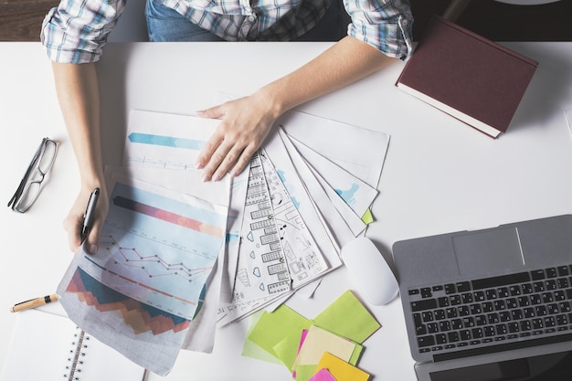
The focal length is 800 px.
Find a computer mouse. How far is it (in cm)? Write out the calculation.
Pixel: (370, 270)
Endpoints: (351, 240), (389, 301)
Apparent span = √((389 - 351)² + (301 - 240)²) = 72 px
Real span ≈ 10.5 cm
Distance = focal length · real span / apparent span = 800 · 10.5 / 72 = 116.7 cm
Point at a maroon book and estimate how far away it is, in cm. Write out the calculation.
Pixel: (467, 76)
Endpoints: (414, 52), (520, 100)
Apparent span = √((520 - 414)² + (100 - 52)²) = 116 px
Real span ≈ 17.3 cm
Distance = focal length · real span / apparent span = 800 · 17.3 / 116 = 119.3 cm
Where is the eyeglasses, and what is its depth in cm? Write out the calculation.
Pixel: (34, 176)
Endpoints: (16, 211), (52, 140)
Apparent span = √((52 - 16)² + (211 - 140)²) = 80 px
Real span ≈ 12.4 cm
Distance = focal length · real span / apparent span = 800 · 12.4 / 80 = 124.0 cm
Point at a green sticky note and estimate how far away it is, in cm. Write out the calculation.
Pixel: (348, 319)
Endpoints: (323, 311), (379, 327)
Apparent span = √((379 - 323)² + (327 - 311)²) = 58 px
Real span ≈ 8.7 cm
Distance = focal length · real span / apparent span = 800 · 8.7 / 58 = 120.0 cm
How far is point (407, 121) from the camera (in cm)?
122.6
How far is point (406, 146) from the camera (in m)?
1.220
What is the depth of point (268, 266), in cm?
119.2
